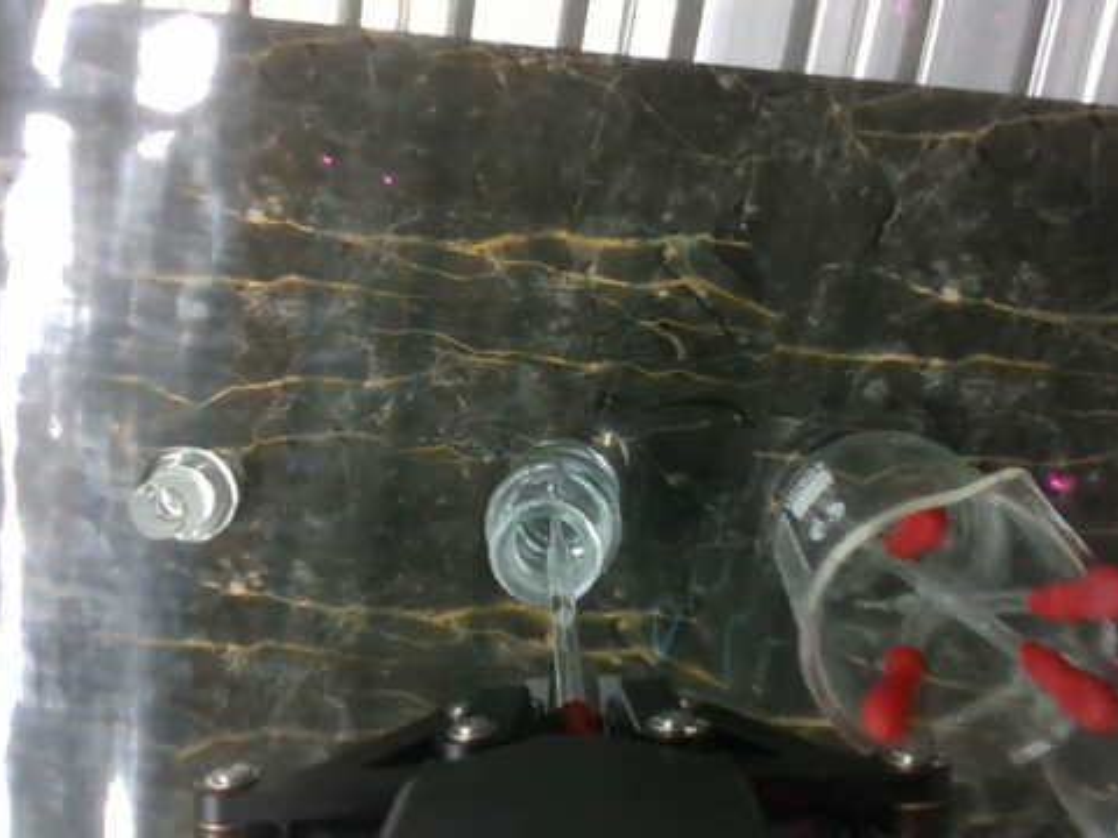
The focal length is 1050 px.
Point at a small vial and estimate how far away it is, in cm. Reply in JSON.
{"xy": [182, 501], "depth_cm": 39.8}
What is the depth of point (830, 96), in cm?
37.0
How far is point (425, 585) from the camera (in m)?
0.410
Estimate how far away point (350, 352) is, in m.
0.395
